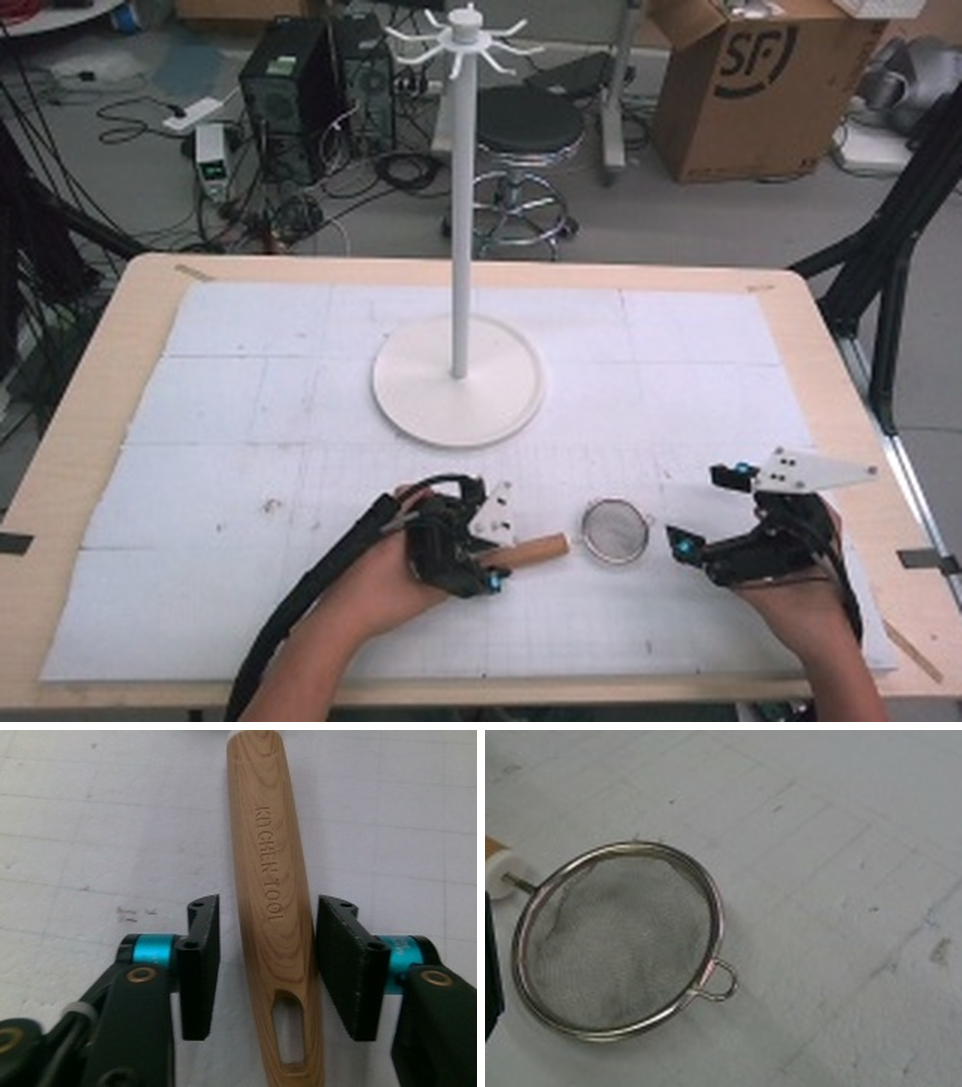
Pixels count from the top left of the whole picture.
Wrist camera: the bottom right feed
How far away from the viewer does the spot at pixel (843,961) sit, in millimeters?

About 170 millimeters.

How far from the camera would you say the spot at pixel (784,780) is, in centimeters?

About 22.5 centimeters.

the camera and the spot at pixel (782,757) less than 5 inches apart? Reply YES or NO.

NO.

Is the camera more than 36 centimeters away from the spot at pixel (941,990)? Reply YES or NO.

NO.

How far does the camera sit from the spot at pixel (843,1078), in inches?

About 5.8 inches.

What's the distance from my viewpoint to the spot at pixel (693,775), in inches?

About 9.1 inches.

